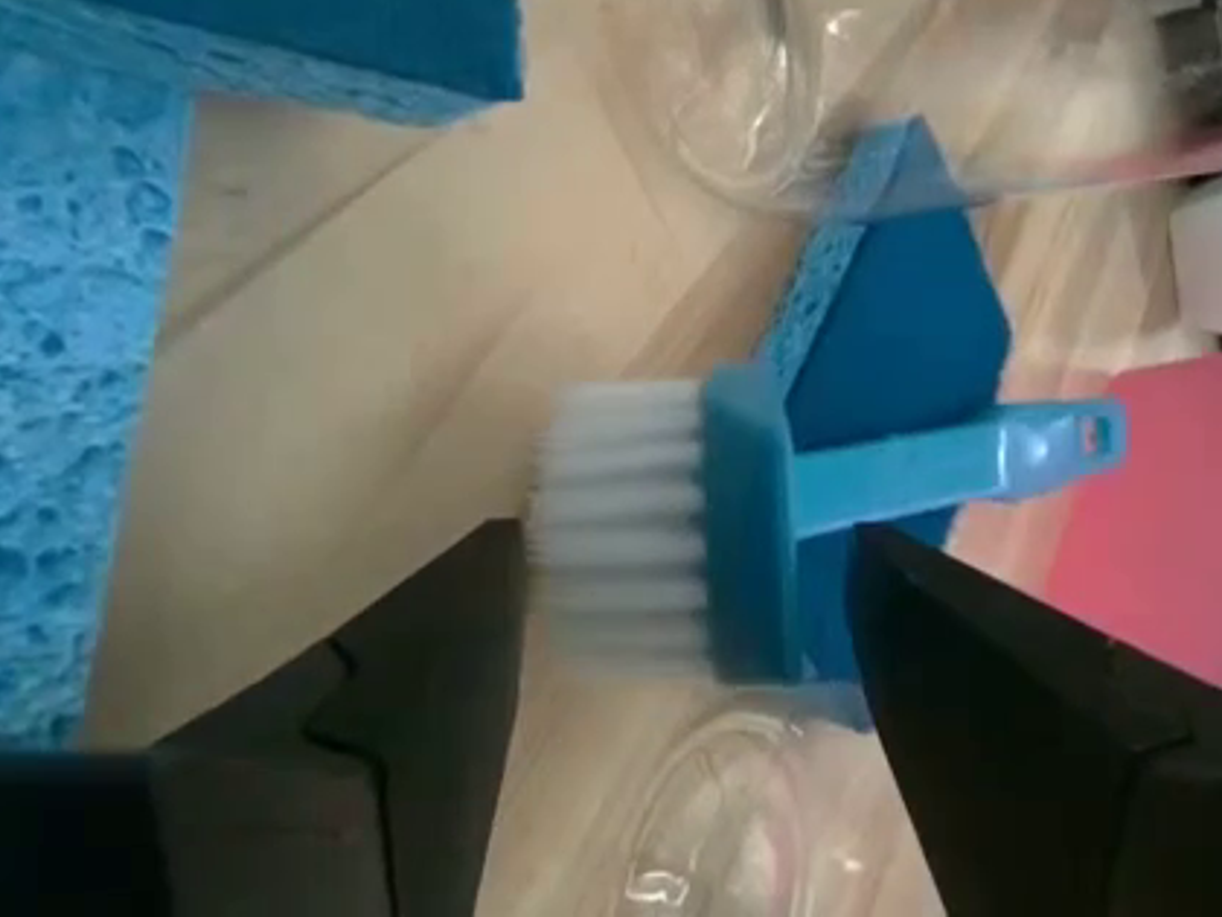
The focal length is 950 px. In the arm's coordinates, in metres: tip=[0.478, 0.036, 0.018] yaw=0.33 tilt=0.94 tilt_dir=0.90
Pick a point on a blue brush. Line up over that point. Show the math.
Blue brush: pixel (685, 499)
Where the gripper would land: (690, 558)
Offset right in the image ~ -0.002 m
Offset up in the image ~ 0.007 m
Image right, in the arm's axes = (cos(yaw), sin(yaw)) = (cos(0.33), sin(0.33)) = (0.946, 0.324)
Image up, in the arm's axes = (-sin(yaw), cos(yaw)) = (-0.324, 0.946)
Move = offset right * image right + offset up * image up = -0.002 * (0.946, 0.324) + 0.007 * (-0.324, 0.946) = (-0.004, 0.006) m
Target = tip + move = (0.478, 0.036) + (-0.004, 0.006) = (0.474, 0.042) m
Distance to move = sqrt((-0.004)**2 + 0.006**2) = 0.007 m
Already lined up (within 0.02 m)? 0.007 < 0.02, so yes
